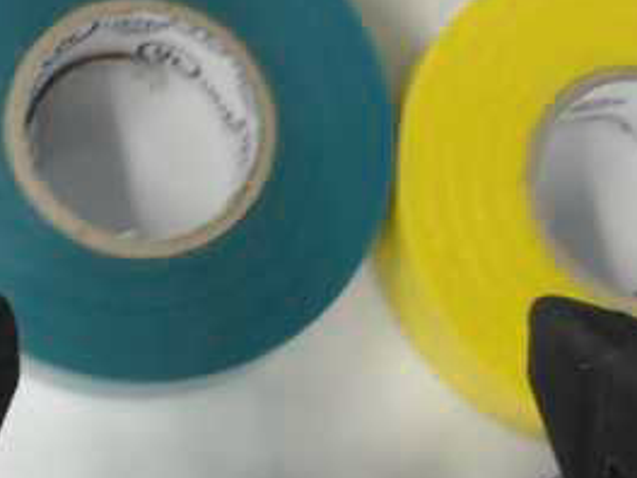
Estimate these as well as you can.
Question: The surface at (x=462, y=339) — depth? Use a full sentence.
Answer: The estimated depth of the surface at (x=462, y=339) from the camera is 21.9 cm.

Question: Let me know the depth of the surface at (x=133, y=225). Use a full sentence.
Answer: The camera sees the surface at (x=133, y=225) at a depth of 23.1 cm.

Question: How much distance lies between the surface at (x=288, y=387) and the surface at (x=462, y=339), point to point? Use a full sentence.
Answer: As the crow flies, the surface at (x=288, y=387) to the surface at (x=462, y=339) is 2.9 cm.

Question: How far away does the surface at (x=249, y=348) sit from the point where this was shot? Use a full sentence.
Answer: The distance from the camera to the surface at (x=249, y=348) comes out to 21.2 cm.

Question: I'd like to know the distance between the surface at (x=133, y=225) and the surface at (x=594, y=286). Use a full sentence.
Answer: The surface at (x=133, y=225) and the surface at (x=594, y=286) sit about 6.8 cm from each other.

Question: Estimate the distance from the camera to the surface at (x=208, y=189). Tell me briefly.
Answer: The surface at (x=208, y=189) sits 23.5 cm from the camera.

Question: What's the camera's distance to the surface at (x=594, y=286)? Use a full sentence.
Answer: The distance from the camera to the surface at (x=594, y=286) comes out to 22.5 cm.

Question: Measure the straight-line distance from the surface at (x=256, y=365) to the surface at (x=208, y=189). Use a full sentence.
Answer: Measured point to point, the surface at (x=256, y=365) and the surface at (x=208, y=189) are 2.7 cm apart.

